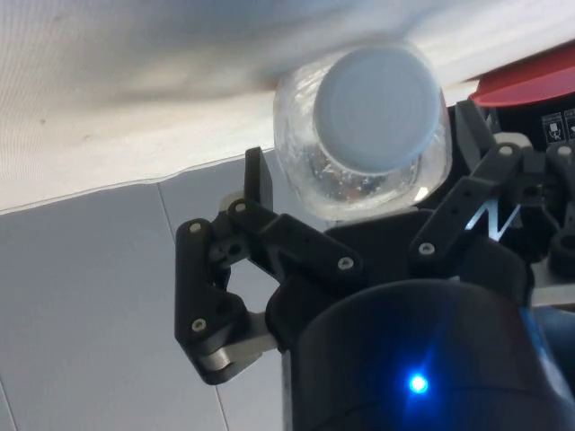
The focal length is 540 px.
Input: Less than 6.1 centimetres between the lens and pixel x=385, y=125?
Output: Nope
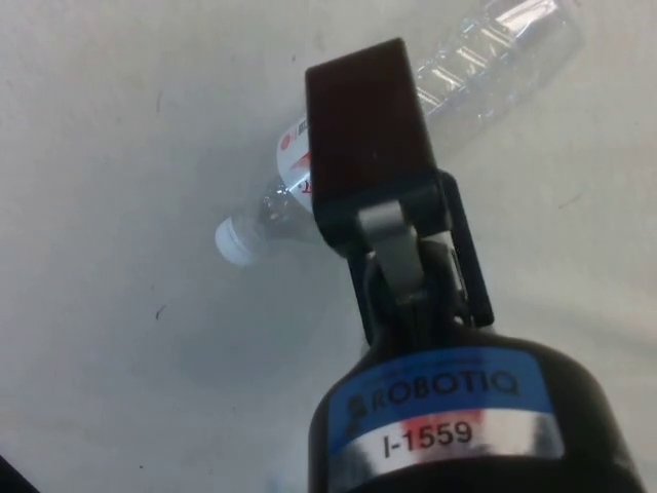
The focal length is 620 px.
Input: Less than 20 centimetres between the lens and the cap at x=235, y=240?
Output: Nope
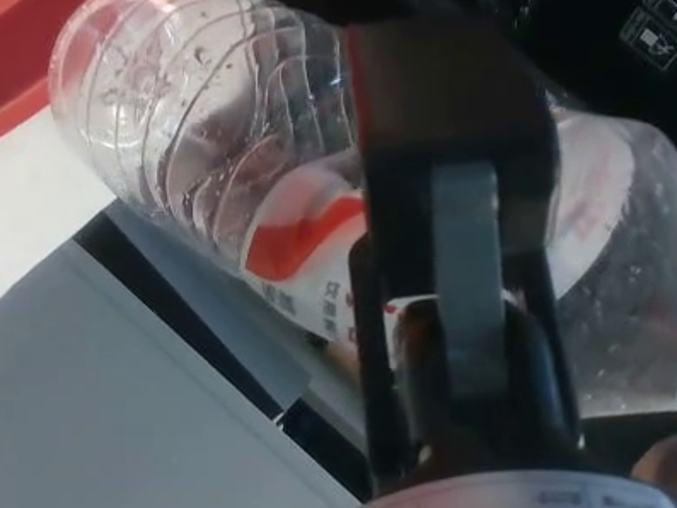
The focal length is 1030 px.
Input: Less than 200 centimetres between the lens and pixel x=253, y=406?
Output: Yep
